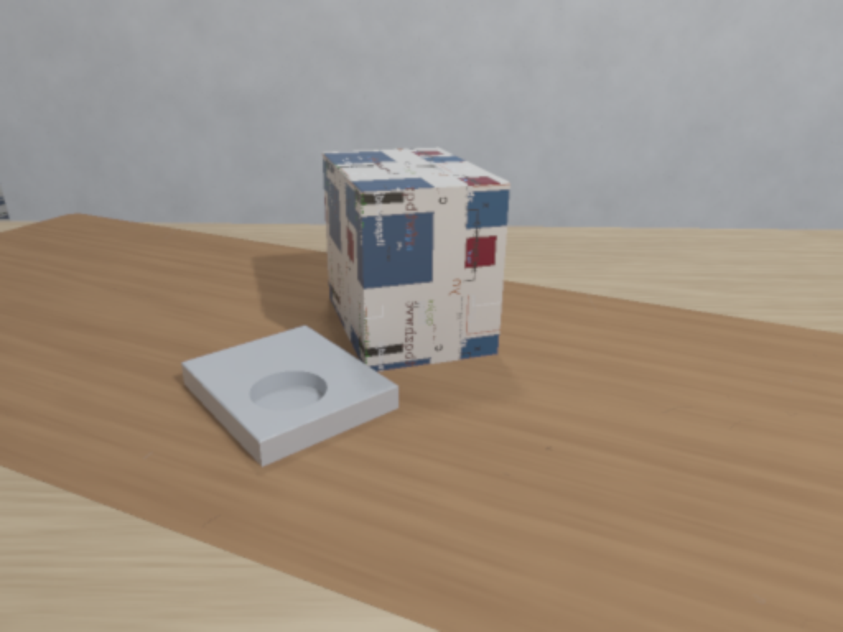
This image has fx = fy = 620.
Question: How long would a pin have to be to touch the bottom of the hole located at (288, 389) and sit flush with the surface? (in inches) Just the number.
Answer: 0.3

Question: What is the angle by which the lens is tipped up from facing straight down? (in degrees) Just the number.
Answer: 66

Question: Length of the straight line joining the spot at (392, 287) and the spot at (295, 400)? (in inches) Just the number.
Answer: 2.4

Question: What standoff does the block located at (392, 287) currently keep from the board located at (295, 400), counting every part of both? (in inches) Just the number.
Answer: 0.2

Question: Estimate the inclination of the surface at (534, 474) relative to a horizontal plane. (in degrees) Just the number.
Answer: 0

